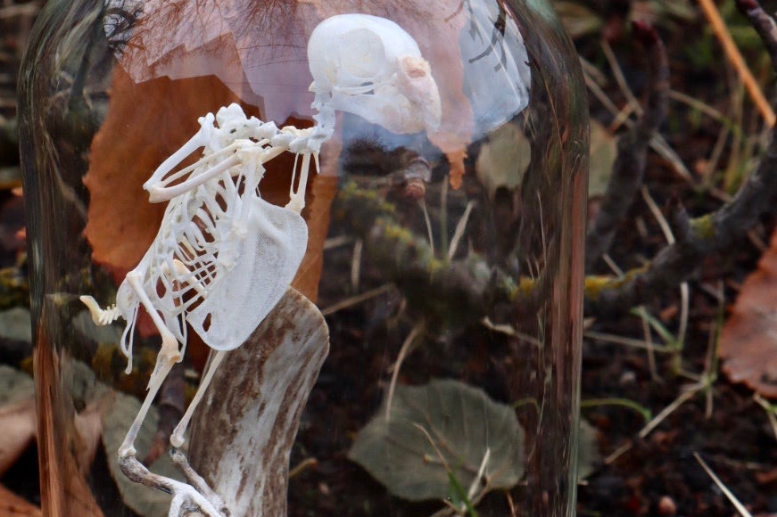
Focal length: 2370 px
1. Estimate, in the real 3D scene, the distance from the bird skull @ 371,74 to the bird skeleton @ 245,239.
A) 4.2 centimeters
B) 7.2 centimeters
A
